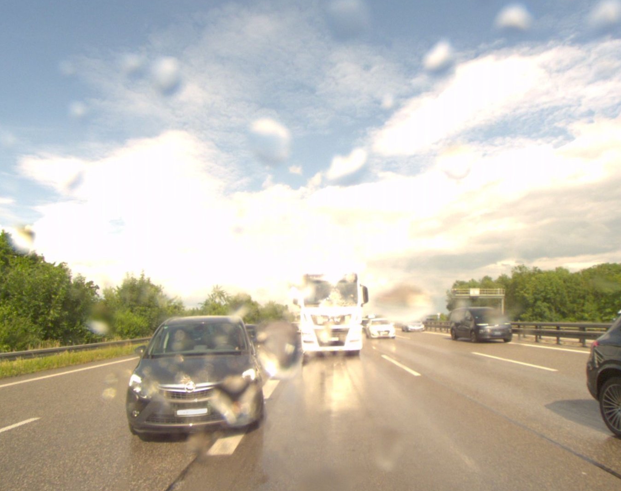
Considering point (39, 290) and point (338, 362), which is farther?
point (39, 290)

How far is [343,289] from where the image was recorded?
18.4m

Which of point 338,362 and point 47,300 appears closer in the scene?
point 338,362

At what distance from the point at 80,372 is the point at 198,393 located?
12.4m

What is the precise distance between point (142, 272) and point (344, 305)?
24337 mm

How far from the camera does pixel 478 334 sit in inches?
846

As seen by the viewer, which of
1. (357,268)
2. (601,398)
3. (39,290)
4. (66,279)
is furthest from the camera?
(66,279)

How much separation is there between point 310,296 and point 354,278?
206cm

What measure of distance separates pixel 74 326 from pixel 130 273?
488 inches

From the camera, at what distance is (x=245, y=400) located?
5.18 metres

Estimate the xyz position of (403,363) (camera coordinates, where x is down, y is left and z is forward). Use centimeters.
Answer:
(407, -324, 1397)

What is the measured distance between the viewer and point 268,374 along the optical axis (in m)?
12.2

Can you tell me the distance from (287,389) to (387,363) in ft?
18.8

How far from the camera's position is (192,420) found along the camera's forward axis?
187 inches

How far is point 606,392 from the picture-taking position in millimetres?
4731

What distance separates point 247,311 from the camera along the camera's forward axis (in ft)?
259

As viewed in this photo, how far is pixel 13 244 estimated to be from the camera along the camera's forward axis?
29161 mm

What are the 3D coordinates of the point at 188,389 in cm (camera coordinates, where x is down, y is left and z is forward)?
(177, 150, 498)

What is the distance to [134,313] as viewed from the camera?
107 ft

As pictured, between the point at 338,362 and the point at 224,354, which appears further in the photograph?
the point at 338,362

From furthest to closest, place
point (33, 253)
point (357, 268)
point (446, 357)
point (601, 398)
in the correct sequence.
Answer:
point (33, 253) > point (357, 268) > point (446, 357) > point (601, 398)

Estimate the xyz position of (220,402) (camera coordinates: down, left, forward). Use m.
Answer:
(1.91, 1.09, 4.90)

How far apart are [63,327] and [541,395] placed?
2245 centimetres
